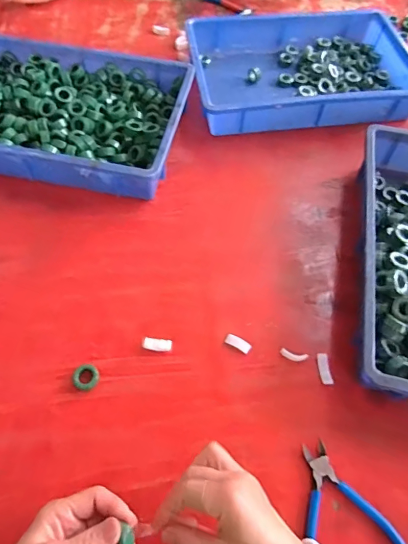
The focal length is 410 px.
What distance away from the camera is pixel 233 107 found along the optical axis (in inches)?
26.99

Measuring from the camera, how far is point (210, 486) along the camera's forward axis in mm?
364

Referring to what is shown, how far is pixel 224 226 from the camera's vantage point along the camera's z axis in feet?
2.128

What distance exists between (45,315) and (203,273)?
23.4 centimetres

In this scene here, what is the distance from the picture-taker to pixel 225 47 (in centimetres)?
85.7

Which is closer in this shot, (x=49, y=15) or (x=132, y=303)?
(x=132, y=303)

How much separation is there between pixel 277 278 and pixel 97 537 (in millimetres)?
381

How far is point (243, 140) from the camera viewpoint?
766mm

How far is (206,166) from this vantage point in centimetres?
72.4

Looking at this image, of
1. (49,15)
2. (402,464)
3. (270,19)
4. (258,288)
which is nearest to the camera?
(402,464)

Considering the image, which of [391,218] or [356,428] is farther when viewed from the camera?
[391,218]

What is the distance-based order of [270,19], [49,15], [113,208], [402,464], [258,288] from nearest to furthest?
[402,464] → [258,288] → [113,208] → [270,19] → [49,15]

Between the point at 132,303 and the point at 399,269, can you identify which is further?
the point at 132,303

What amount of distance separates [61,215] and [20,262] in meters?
0.100

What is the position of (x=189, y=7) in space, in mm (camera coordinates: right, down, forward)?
(-35, -644, 951)

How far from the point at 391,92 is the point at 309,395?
0.568 m

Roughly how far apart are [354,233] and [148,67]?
1.589 feet

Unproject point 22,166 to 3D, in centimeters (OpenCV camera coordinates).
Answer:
(-29.0, -17.0, 64.3)

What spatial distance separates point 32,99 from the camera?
69.1 cm

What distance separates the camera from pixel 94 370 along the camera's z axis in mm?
522

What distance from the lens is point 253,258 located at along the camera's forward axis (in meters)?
0.615

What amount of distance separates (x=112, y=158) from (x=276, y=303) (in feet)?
1.168

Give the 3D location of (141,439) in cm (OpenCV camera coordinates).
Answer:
(-7.4, 19.9, 49.6)
